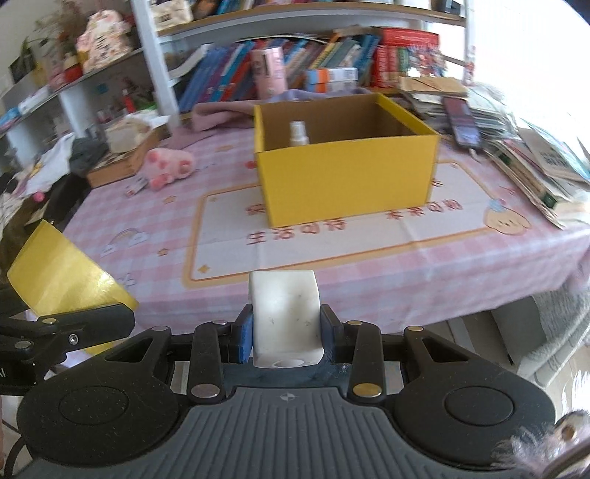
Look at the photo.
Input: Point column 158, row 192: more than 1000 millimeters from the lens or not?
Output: No.
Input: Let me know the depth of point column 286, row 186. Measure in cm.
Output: 33.4 centimeters.
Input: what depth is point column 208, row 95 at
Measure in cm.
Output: 74.1 centimeters.
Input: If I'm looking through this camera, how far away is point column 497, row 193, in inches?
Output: 15.0 inches.
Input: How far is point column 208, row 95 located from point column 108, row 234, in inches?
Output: 21.5 inches.
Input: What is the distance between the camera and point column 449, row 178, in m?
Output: 0.424 meters.
